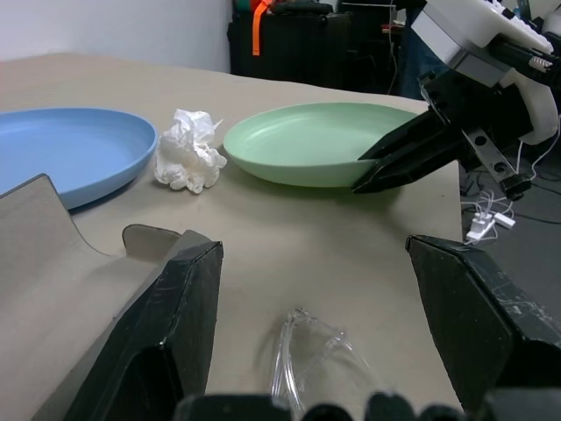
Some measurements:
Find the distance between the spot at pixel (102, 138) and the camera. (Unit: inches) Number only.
13.0
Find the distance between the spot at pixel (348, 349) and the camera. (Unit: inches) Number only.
6.3
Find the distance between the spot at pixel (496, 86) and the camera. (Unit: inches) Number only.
7.1
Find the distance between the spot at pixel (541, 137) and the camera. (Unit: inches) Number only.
7.4
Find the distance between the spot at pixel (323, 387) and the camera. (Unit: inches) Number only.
5.7
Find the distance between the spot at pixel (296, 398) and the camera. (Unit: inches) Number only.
5.5
